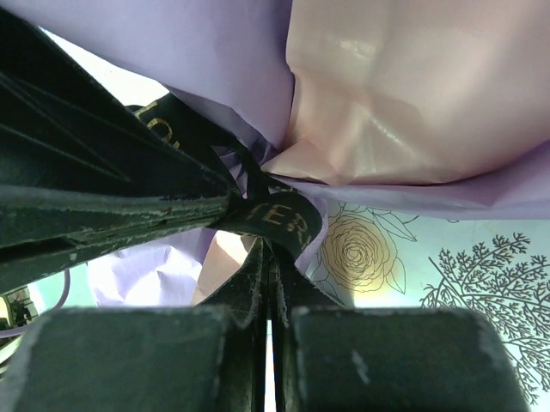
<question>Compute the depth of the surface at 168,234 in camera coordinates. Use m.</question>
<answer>Roughly 0.108 metres</answer>
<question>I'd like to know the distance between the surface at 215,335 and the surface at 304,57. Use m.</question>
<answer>Roughly 0.074 metres</answer>
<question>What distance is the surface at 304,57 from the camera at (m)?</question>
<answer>Roughly 0.086 metres</answer>
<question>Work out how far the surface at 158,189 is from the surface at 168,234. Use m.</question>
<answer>Roughly 0.018 metres</answer>
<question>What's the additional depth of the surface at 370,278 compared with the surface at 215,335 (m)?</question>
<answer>Roughly 0.123 metres</answer>
